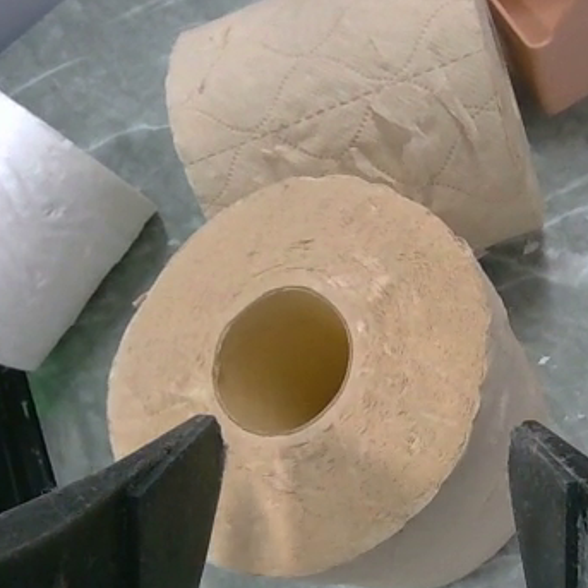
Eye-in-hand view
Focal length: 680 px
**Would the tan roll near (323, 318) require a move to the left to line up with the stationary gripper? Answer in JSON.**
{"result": false}

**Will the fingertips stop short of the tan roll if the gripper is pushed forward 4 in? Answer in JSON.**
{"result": false}

